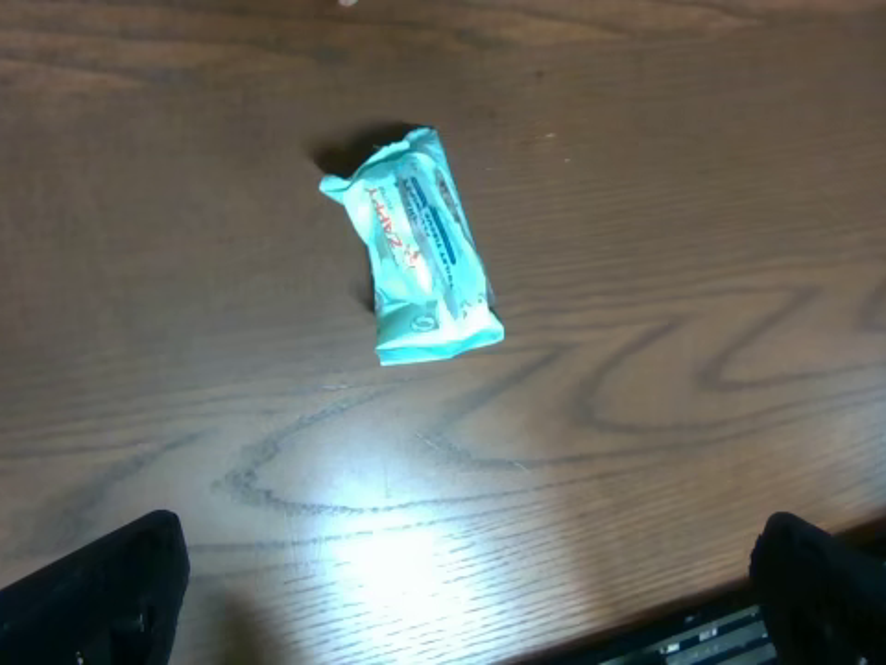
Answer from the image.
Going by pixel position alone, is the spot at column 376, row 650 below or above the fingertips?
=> Below.
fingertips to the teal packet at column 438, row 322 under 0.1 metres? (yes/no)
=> No.
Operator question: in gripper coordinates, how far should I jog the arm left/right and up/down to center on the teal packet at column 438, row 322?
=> 0.014 metres left, 0.061 metres down.
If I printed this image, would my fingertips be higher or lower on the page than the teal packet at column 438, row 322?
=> Lower.
